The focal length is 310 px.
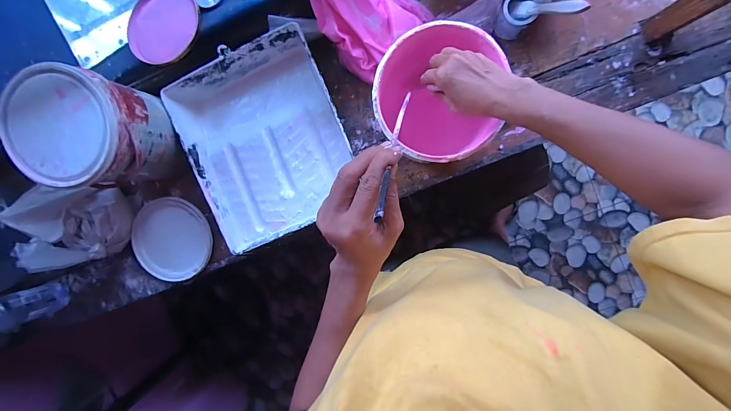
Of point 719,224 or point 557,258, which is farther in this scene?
point 557,258

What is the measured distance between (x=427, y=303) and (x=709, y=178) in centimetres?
24.6

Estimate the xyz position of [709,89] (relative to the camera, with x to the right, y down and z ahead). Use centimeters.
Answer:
(128.7, -43.5, 116.0)

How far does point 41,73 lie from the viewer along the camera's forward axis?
0.439 m

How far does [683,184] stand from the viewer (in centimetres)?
25.6

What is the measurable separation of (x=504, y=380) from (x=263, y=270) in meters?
1.407

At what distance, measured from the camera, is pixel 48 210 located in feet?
1.913

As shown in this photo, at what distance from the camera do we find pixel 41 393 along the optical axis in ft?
2.701

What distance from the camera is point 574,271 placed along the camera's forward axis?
1.278 m

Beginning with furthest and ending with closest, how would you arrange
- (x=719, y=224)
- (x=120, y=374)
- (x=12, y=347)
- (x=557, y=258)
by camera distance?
(x=557, y=258), (x=120, y=374), (x=12, y=347), (x=719, y=224)

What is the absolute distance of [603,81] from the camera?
553 mm

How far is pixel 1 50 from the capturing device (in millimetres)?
627

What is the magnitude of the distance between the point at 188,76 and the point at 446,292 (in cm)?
58.4

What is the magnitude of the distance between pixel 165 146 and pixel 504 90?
22.42 inches

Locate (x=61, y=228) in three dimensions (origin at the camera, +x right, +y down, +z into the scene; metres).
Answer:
(-0.598, 0.045, 0.610)

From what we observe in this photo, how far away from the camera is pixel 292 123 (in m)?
0.598

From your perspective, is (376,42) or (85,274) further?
(85,274)

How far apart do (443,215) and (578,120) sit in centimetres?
96.5

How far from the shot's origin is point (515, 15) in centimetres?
51.6

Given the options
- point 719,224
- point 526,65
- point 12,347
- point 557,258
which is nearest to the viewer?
point 719,224

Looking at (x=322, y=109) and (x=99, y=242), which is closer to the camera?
(x=322, y=109)

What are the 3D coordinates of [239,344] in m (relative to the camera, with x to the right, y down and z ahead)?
(-0.586, 0.645, 1.442)

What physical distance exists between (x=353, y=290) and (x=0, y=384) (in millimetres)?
1036
